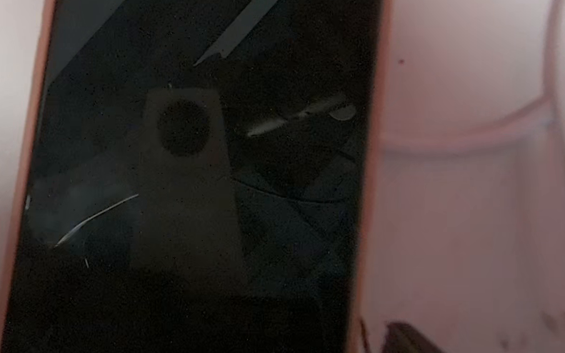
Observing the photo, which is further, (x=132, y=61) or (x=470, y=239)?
(x=470, y=239)

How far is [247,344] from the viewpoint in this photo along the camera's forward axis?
10.6 cm

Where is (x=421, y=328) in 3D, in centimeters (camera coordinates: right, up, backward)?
(2.7, -2.9, -12.5)

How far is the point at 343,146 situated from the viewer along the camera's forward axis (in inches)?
4.24

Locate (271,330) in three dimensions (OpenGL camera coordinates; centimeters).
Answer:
(-0.4, -2.8, -10.7)

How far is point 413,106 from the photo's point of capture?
4.80 inches

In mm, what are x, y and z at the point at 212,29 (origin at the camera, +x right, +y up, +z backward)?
(-15, 29, -100)

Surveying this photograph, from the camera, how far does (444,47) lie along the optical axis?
0.403ft

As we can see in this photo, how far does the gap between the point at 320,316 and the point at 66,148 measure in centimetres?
6.0

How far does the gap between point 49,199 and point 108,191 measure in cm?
1.2

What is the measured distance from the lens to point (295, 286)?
0.107 meters

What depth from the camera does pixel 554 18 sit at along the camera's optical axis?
128mm

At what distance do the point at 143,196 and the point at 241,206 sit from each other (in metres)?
0.020

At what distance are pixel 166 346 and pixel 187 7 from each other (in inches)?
2.57

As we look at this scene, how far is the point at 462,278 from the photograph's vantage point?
127mm

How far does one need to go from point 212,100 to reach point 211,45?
1.1 cm

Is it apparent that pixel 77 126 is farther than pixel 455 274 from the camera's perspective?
No

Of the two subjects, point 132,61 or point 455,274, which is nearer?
point 132,61

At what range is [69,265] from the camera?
0.096m

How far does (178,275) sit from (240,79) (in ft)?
0.131

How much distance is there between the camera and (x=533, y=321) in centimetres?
13.1
